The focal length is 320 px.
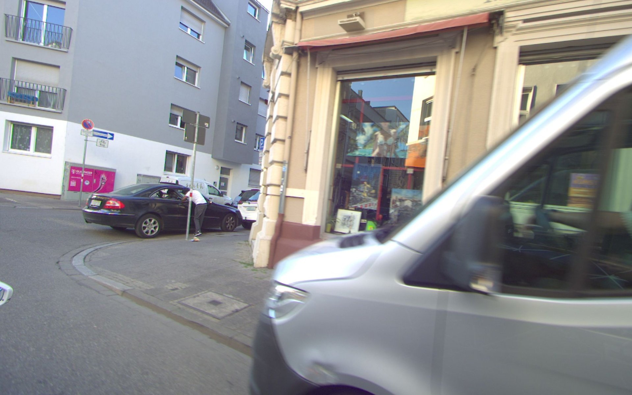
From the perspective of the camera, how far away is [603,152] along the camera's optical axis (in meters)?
1.07

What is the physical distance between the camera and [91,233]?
832 centimetres

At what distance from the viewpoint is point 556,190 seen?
3.64ft

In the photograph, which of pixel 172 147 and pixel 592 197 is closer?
pixel 592 197

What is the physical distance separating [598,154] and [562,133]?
0.15 m

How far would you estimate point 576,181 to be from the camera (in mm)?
1059

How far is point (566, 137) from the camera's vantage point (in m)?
1.06

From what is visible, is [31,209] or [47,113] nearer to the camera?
[31,209]

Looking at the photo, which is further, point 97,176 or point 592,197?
point 97,176

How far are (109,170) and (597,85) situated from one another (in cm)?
1844

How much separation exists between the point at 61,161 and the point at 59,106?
2.34 metres

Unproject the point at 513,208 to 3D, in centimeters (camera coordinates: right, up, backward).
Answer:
(73, -1, -121)

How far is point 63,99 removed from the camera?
47.3ft

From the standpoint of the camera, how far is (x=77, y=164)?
14919mm

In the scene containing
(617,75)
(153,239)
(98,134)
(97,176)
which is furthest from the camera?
(97,176)

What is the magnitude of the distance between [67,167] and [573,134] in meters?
18.0

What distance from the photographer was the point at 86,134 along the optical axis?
13.5 meters

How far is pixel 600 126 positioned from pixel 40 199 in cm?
1839

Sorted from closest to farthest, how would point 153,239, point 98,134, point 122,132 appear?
point 153,239, point 98,134, point 122,132

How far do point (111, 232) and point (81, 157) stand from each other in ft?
28.8

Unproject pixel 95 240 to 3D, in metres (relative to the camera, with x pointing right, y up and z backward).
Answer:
(-5.24, -0.76, -7.65)

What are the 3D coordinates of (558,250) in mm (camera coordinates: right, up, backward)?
(842, -147, -1137)

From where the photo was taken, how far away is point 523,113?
1.27 metres
